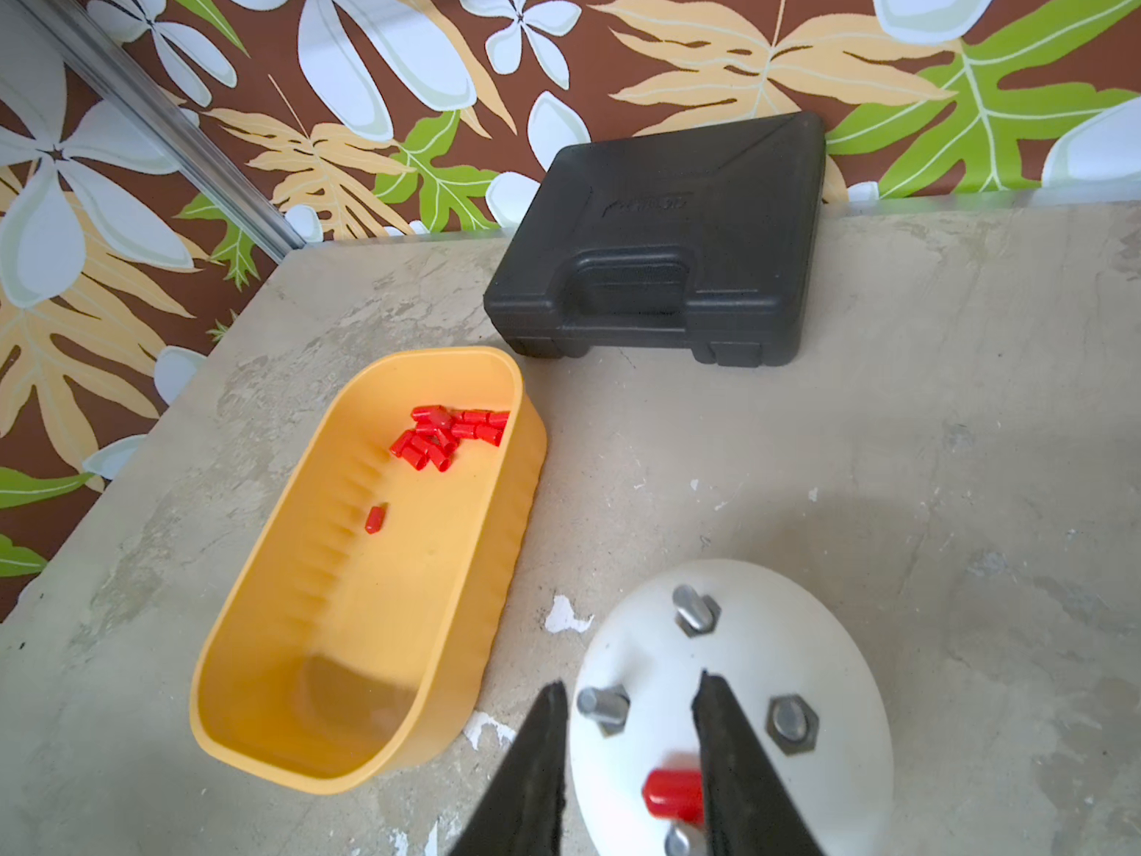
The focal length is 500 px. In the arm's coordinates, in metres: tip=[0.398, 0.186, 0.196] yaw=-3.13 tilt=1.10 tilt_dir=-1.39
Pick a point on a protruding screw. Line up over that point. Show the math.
Protruding screw: at (698, 610)
Where the gripper would land: (744, 764)
Offset right in the image ≈ 0.002 m
Offset up in the image ≈ 0.035 m
Image right, in the arm's axes = (cos(yaw), sin(yaw)) = (cos(-3.13), sin(-3.13)) = (-1.000, -0.012)
Image up, in the arm's axes = (-sin(yaw), cos(yaw)) = (0.012, -1.000)
Move = offset right · image right + offset up · image up = 0.002 · (-1.000, -0.012) + 0.035 · (0.012, -1.000) = (-0.002, -0.035) m
Goal = tip + move = (0.398, 0.186) + (-0.002, -0.035) = (0.396, 0.151) m
Length of the move = √((-0.002)² + (-0.035)²) = 0.035 m
Lined up already (within 0.02 m)? 0.035 ≥ 0.02, so no
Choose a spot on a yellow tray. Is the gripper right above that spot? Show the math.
Yellow tray: at (340, 669)
Where the gripper would land: (744, 764)
Offset right in the image ≈ -0.256 m
Offset up in the image ≈ 0.049 m
Image right, in the arm's axes = (cos(yaw), sin(yaw)) = (cos(-3.13), sin(-3.13)) = (-1.000, -0.012)
Image up, in the arm's axes = (-sin(yaw), cos(yaw)) = (0.012, -1.000)
Move = offset right · image right + offset up · image up = -0.256 · (-1.000, -0.012) + 0.049 · (0.012, -1.000) = (0.257, -0.046) m
Goal = tip + move = (0.398, 0.186) + (0.257, -0.046) = (0.655, 0.140) m
Length of the move = √(0.257² + (-0.046)²) = 0.261 m
Lined up (within 0.02 m)? 0.261 ≥ 0.02, so no
